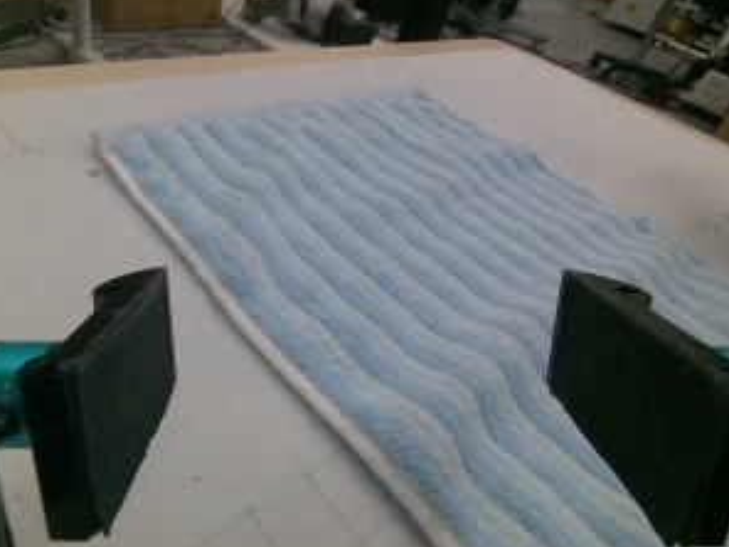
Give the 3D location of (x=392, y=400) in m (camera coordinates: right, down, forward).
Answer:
(0.009, 0.043, 0.183)

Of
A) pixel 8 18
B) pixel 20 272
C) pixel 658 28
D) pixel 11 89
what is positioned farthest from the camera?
pixel 658 28

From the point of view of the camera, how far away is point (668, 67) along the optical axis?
3.500m

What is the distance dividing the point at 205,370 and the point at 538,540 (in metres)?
0.112

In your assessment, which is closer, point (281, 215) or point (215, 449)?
point (215, 449)

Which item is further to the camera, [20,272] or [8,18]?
[8,18]

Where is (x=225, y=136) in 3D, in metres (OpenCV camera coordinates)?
(-0.079, -0.077, 0.296)

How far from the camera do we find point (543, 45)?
3.365m

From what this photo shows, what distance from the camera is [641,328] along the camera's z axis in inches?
3.23

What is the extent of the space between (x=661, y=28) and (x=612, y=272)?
422.3 centimetres

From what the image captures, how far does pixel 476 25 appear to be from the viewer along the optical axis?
3.326 meters

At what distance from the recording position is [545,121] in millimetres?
454

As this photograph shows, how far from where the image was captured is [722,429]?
2.67 inches

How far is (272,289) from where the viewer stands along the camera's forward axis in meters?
0.210

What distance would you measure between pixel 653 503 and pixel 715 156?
1.677 feet

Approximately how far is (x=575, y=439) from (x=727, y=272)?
20.1cm

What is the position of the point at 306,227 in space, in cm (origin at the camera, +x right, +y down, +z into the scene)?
(-2.8, -2.1, 24.9)

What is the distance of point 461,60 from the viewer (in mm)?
535

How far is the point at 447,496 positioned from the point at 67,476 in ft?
0.400

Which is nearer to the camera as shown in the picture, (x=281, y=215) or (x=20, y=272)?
(x=20, y=272)

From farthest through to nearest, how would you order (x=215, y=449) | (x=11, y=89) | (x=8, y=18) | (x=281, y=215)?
(x=8, y=18) > (x=11, y=89) > (x=281, y=215) > (x=215, y=449)

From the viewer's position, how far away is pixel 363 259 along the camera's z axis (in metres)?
0.242

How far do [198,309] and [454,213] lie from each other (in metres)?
0.159
